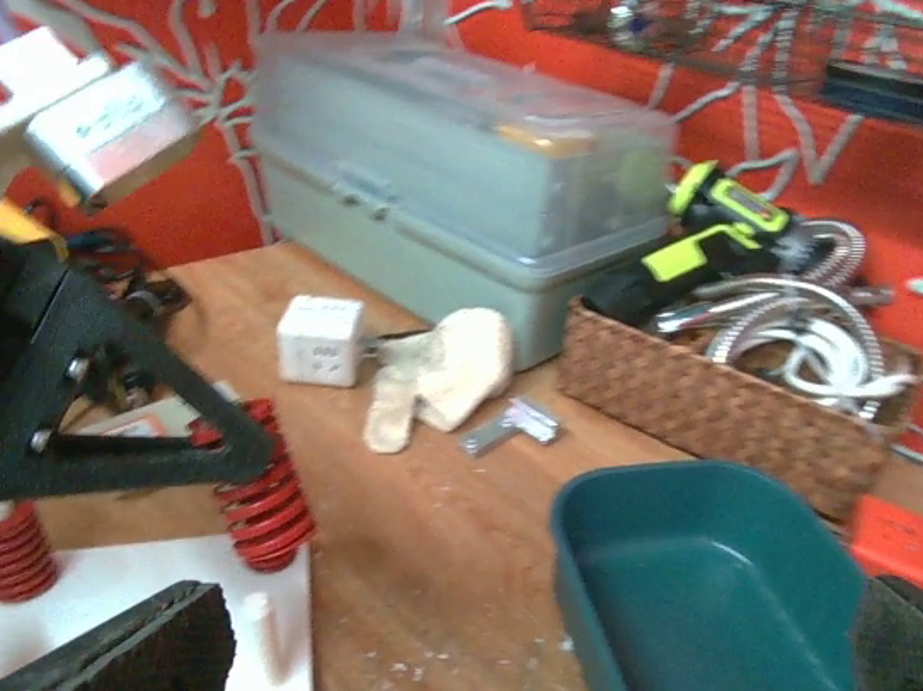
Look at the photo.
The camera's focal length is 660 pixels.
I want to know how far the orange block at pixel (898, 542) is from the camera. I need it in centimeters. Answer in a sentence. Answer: The orange block at pixel (898, 542) has a depth from the camera of 39.5 cm.
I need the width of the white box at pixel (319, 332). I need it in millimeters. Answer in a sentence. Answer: The estimated width of the white box at pixel (319, 332) is 64 mm.
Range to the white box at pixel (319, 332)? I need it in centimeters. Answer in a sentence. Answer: From the viewpoint of this photo, the white box at pixel (319, 332) is 51.1 cm away.
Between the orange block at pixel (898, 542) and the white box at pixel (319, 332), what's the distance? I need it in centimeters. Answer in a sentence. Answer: The real-world distance between the orange block at pixel (898, 542) and the white box at pixel (319, 332) is approximately 42.4 cm.
